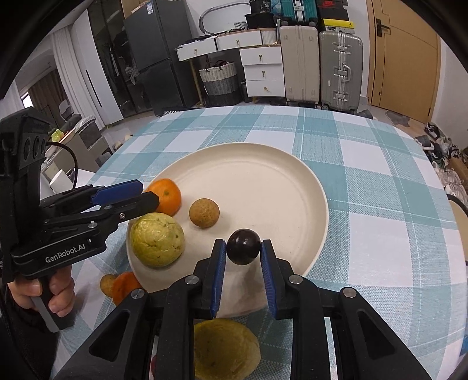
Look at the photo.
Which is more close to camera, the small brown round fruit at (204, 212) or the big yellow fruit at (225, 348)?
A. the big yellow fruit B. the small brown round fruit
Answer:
A
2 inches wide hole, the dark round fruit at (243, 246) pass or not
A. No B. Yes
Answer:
B
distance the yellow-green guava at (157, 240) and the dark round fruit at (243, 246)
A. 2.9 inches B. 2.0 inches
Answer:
A
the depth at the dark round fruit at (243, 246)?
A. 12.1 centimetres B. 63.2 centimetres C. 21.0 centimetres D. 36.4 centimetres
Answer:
A
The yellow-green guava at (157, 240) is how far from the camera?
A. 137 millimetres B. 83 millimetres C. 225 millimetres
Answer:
A
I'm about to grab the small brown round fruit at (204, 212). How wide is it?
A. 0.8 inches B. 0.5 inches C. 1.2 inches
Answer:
C
